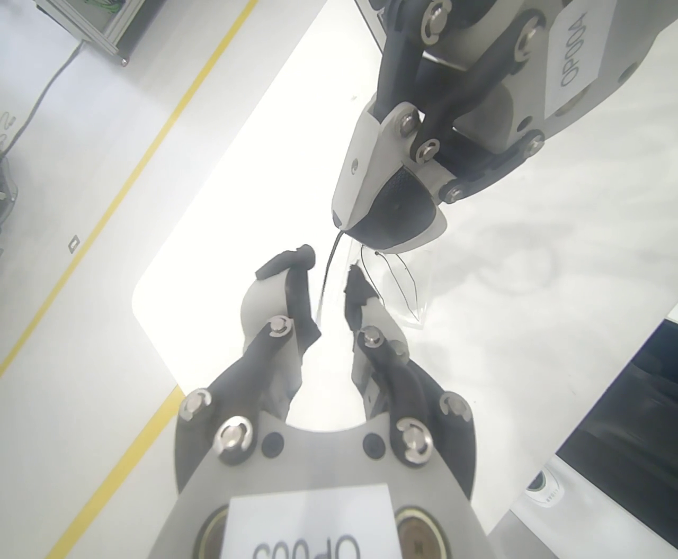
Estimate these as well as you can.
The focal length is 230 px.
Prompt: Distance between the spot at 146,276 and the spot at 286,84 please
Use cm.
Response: Estimated: 45 cm.

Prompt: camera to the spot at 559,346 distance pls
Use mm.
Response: Close to 221 mm.

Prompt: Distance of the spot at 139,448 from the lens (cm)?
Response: 119 cm from the camera.

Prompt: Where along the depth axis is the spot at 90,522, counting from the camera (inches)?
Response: Roughly 47 in from the viewpoint.

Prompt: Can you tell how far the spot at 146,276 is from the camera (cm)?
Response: 46 cm from the camera.

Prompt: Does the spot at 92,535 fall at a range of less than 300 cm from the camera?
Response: Yep.

